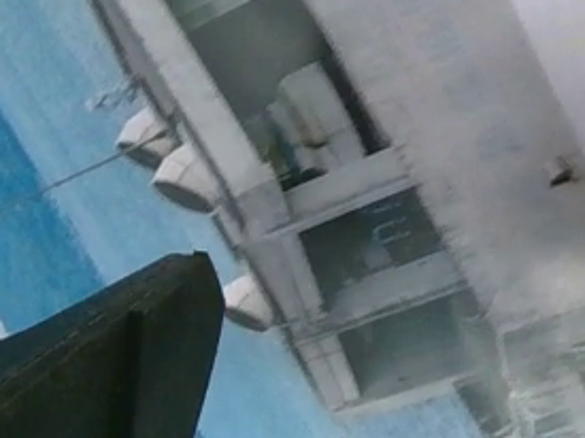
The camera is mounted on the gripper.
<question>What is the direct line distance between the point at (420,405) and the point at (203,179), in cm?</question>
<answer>Estimated: 5.7 cm.</answer>
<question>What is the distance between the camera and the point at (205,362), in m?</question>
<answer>0.150 m from the camera.</answer>
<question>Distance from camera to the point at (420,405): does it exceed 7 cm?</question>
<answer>Yes.</answer>
